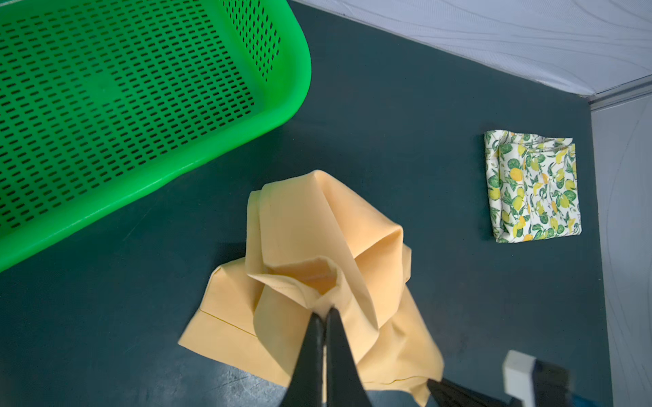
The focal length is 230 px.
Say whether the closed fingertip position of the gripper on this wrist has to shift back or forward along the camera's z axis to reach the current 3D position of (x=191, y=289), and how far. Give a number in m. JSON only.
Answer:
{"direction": "forward", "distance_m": 0.166}

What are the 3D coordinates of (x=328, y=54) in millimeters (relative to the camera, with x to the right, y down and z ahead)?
(9, -193, 332)

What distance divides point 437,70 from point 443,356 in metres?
0.436

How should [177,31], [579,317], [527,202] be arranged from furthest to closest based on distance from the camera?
[579,317] → [527,202] → [177,31]

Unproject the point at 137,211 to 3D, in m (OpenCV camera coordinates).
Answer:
(-0.202, 0.016, 0.250)

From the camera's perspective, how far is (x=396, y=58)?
367 mm

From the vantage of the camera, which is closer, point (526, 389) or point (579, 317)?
point (526, 389)

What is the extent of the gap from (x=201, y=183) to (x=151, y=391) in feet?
0.704

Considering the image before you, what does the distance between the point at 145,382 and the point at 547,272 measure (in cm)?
65.3

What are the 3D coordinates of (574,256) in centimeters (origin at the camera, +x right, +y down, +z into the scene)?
(51.8, 11.6, 46.6)

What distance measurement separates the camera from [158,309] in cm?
24.9

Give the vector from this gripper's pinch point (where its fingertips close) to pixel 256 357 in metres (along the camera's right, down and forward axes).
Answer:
(-0.077, 0.129, 0.178)

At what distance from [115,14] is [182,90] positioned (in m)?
0.101

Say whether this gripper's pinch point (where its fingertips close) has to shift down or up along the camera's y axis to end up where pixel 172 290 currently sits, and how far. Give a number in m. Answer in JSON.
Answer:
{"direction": "down", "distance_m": 0.047}

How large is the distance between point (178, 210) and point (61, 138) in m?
0.126

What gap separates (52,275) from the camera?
0.226 m

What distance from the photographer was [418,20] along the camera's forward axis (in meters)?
0.362

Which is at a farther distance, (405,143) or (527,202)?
(527,202)

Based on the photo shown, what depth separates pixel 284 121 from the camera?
21.0 centimetres

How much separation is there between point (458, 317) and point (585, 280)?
1.119 feet

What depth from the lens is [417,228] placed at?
1.170 feet

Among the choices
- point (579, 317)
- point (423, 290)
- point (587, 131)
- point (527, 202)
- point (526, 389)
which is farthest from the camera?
point (587, 131)

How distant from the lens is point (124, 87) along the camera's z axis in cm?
25.0

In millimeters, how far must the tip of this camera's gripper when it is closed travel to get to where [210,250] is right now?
218

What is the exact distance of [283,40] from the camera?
0.218 m

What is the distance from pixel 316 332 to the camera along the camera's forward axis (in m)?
0.079

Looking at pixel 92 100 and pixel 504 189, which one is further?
pixel 504 189
